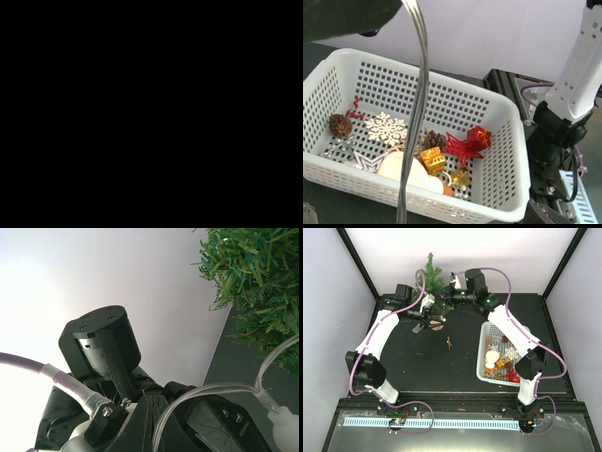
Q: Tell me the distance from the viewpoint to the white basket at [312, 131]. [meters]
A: 0.450 meters
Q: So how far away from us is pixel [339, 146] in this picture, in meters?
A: 0.488 meters
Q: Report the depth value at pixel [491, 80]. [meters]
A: 0.840 meters
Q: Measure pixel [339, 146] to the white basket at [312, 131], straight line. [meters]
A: 0.056 meters
